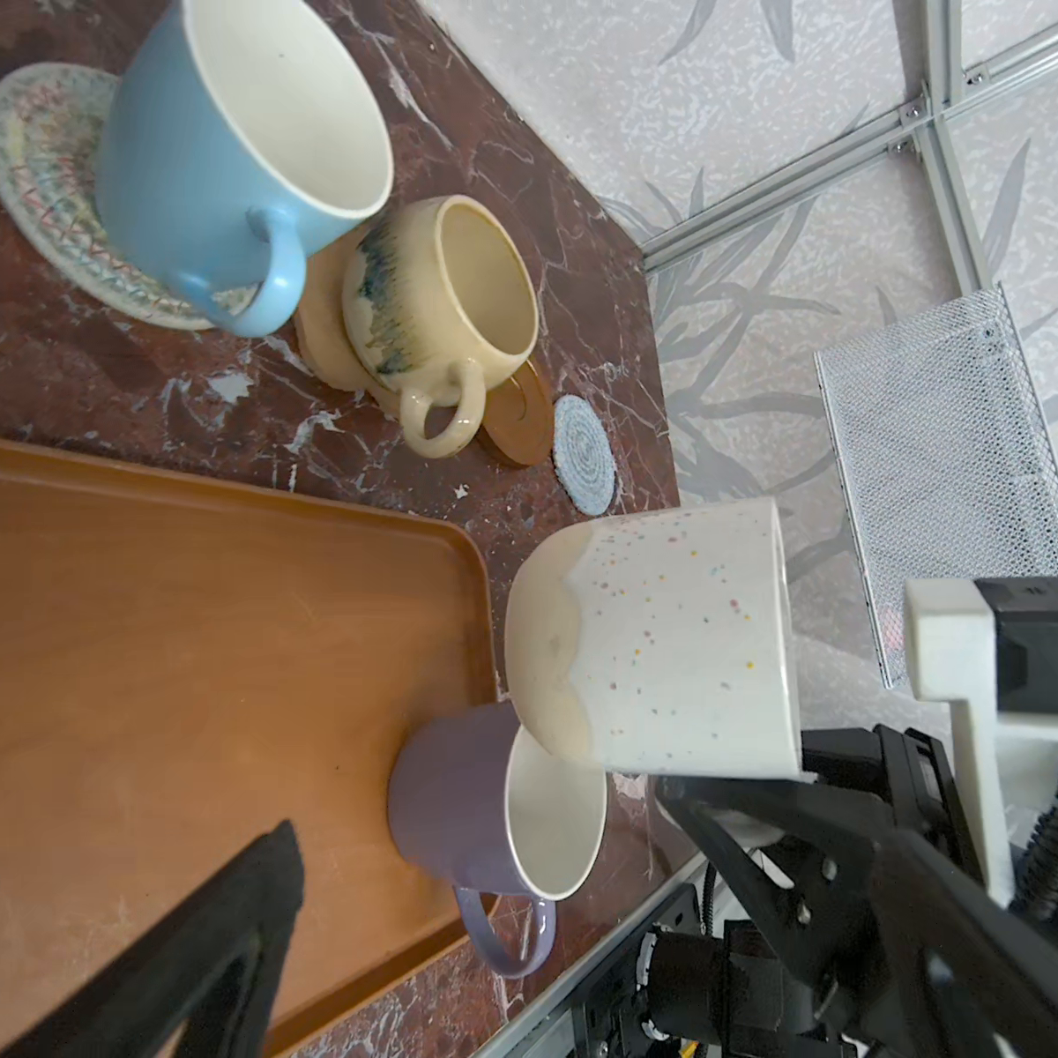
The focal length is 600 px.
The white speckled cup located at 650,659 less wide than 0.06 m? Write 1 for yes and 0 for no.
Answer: 0
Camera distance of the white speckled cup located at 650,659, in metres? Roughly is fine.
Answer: 0.18
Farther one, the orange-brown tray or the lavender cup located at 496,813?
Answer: lavender cup
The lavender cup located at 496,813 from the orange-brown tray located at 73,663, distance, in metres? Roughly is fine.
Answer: 0.17
